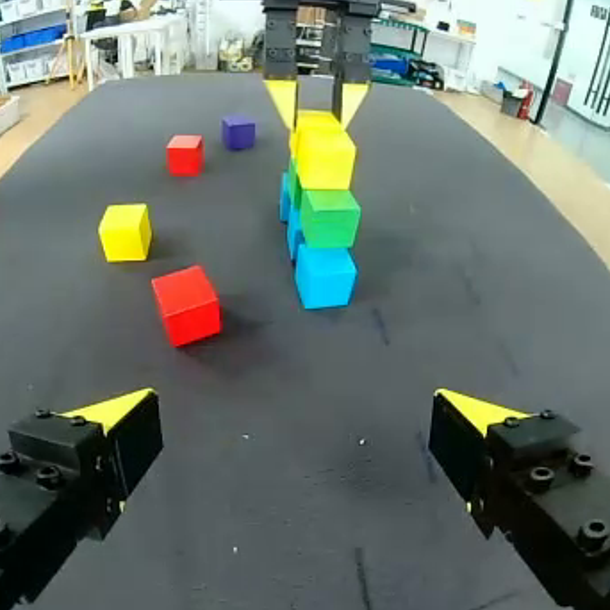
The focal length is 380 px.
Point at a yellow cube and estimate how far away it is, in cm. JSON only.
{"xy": [125, 227], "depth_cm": 23.3}
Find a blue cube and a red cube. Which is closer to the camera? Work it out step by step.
Blue cube: at (323, 275), depth ≈ 22.3 cm
Red cube: at (184, 293), depth ≈ 19.6 cm
Depths: 19.6 < 22.3
Closer: red cube
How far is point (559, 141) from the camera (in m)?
3.384
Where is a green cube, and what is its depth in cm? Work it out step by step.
Pixel: (330, 213)
Edge pixels: (329, 191), (329, 247)
Size in pixels = 247 - 191 = 56 px
Physical size ≈ 3.4 cm
Distance from the camera = focal length · physical size / size in pixels = 380 · 3.4 / 56 = 23.1 cm
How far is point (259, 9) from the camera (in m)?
3.294
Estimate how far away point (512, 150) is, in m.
2.785
